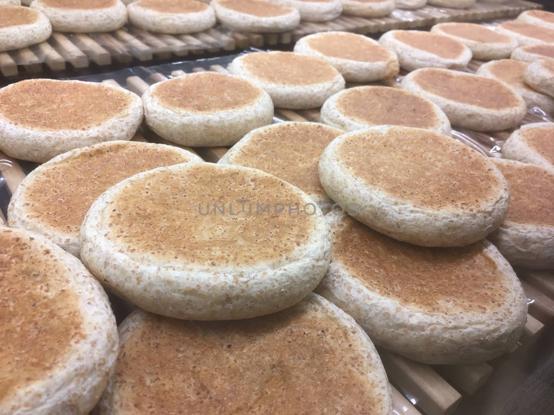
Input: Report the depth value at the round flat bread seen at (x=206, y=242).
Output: 30.2 centimeters
